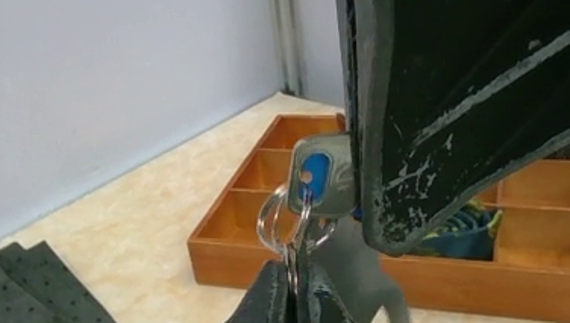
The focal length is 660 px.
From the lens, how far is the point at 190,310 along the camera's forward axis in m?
0.558

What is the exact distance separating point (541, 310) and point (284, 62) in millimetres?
603

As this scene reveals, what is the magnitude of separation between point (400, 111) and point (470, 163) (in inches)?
0.94

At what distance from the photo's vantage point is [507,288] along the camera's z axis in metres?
0.493

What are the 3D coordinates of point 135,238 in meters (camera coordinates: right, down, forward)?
(-0.153, 0.080, 0.670)

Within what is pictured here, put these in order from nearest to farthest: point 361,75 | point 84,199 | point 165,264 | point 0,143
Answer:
point 361,75
point 165,264
point 0,143
point 84,199

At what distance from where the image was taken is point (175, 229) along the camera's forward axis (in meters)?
0.674

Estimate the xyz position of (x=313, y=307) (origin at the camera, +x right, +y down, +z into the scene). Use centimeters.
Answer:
(0.5, 2.6, 11.4)

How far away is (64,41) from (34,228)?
0.207m

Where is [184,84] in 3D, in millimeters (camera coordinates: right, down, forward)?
(-132, -100, 869)

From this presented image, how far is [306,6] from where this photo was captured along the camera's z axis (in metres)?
0.945

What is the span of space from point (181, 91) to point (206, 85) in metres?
0.045

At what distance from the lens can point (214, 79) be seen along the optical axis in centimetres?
90.7

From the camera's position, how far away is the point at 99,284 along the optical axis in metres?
0.606

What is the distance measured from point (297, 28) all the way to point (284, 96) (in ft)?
0.335

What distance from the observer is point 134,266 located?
62.6 centimetres

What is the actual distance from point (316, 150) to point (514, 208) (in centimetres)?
44.0

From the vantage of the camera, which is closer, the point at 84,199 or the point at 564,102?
the point at 564,102

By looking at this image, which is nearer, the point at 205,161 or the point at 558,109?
the point at 558,109

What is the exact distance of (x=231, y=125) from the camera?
893 mm

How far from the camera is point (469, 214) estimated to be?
1.780ft

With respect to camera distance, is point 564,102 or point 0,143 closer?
point 564,102

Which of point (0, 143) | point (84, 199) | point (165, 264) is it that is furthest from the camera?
point (84, 199)
